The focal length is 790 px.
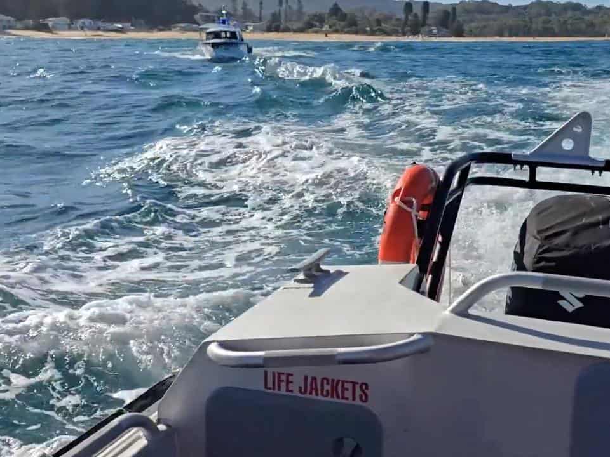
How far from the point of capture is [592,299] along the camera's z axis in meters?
2.14

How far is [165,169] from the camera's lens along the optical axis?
34.4 feet

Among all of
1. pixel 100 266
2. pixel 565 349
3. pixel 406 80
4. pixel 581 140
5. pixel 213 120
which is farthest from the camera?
pixel 406 80

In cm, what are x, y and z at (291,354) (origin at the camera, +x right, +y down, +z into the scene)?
(-3, 27, 171)

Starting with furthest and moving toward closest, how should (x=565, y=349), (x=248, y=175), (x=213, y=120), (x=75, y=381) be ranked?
(x=213, y=120)
(x=248, y=175)
(x=75, y=381)
(x=565, y=349)

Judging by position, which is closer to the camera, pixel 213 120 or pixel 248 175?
pixel 248 175

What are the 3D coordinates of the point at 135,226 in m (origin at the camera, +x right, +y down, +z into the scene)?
(-1.64, -0.02, 7.76)

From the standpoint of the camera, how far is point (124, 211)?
27.2 feet

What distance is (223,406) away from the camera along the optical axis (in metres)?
1.94

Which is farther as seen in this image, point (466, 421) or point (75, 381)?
point (75, 381)

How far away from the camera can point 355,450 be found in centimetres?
186

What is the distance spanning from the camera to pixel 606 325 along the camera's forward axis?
2.17 metres

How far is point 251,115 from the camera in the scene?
1514 centimetres

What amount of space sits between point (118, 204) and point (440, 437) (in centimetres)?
729

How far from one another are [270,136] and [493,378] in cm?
1048

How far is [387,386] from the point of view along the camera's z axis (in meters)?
1.78

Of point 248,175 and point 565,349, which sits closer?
point 565,349

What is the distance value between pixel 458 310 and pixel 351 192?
6.77 m

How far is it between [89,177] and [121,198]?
1.67 meters

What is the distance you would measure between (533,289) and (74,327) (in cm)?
346

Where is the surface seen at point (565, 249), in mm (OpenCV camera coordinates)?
(751, 61, 2262)

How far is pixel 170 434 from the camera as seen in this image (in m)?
1.98

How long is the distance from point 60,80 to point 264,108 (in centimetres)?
1292
